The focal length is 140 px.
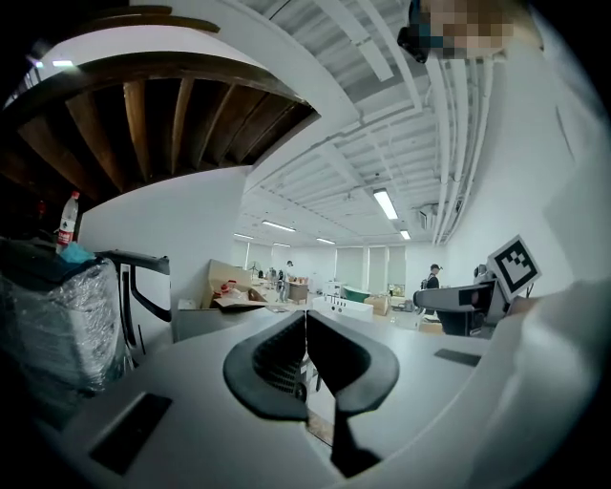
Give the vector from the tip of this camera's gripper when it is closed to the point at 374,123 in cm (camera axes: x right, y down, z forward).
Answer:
(54.2, -96.0, 73.5)

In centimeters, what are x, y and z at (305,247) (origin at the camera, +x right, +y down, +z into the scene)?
(11.3, 22.7, 627.6)

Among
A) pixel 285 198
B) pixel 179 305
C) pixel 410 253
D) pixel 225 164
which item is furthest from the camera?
pixel 410 253

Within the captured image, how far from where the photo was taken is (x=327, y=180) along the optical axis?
89.36 inches

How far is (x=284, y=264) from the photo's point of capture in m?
5.878

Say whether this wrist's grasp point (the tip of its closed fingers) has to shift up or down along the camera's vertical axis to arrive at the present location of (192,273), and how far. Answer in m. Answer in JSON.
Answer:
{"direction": "down", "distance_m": 0.291}

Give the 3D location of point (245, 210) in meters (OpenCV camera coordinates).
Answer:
(-1.574, -0.895, 3.820)

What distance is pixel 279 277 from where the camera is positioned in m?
5.532

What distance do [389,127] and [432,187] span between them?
5.064ft

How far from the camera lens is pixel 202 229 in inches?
57.40

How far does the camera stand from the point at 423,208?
245.4 centimetres

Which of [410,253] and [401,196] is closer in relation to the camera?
[401,196]

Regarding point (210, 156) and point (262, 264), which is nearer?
point (210, 156)

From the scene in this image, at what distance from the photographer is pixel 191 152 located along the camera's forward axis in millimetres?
1016

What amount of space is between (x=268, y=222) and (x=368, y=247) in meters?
3.973

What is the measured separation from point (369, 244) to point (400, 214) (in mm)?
2591

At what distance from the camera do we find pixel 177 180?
1191 mm

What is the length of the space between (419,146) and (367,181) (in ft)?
3.173

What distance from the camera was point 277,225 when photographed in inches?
167.69

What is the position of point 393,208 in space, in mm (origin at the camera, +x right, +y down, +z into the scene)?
(1532, -570, 2152)

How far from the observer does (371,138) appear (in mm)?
1101

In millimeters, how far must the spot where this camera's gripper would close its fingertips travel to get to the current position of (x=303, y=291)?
5356

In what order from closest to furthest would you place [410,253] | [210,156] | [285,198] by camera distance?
1. [210,156]
2. [285,198]
3. [410,253]

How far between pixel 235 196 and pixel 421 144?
237.6cm

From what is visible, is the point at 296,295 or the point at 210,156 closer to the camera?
the point at 210,156

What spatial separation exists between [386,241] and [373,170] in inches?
159.59

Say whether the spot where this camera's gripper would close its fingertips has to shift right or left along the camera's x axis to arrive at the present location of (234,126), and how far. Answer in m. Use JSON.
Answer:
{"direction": "left", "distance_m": 0.567}
